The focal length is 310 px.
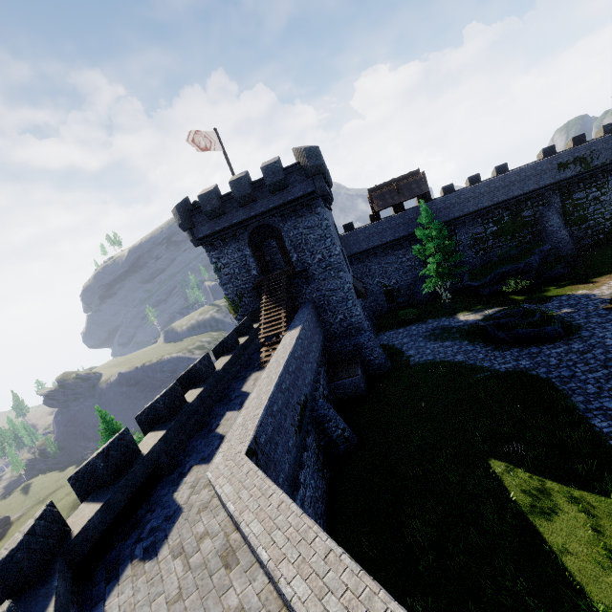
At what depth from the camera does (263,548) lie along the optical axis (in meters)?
5.27

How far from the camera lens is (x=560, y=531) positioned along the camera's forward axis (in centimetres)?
1005

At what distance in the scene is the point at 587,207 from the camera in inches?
1259

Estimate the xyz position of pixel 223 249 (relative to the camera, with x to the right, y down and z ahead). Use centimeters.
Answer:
(-643, -442, 2378)

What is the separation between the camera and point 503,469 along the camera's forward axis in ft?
41.0

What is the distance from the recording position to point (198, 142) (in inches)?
816

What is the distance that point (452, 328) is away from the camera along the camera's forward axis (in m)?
26.0

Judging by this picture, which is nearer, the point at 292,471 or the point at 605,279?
the point at 292,471

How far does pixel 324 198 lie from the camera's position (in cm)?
2255

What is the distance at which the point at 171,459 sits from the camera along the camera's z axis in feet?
35.6

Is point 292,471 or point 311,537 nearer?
point 311,537

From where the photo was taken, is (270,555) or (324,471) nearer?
(270,555)

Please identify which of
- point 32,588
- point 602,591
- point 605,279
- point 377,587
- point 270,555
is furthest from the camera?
point 605,279

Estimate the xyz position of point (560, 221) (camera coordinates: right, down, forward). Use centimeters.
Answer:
(2655, -882, 3188)

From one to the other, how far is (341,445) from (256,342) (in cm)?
862

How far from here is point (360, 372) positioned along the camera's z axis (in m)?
22.0

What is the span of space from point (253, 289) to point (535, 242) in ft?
102

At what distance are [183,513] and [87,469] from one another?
319 centimetres

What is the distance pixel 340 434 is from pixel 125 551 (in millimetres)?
10807

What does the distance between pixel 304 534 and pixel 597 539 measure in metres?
10.5

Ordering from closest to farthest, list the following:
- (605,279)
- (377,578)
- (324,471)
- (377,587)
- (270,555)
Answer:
(377,587)
(270,555)
(377,578)
(324,471)
(605,279)

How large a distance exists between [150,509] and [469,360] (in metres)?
19.2

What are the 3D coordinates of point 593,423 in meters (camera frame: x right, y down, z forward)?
(11.91, 4.86, 12.69)
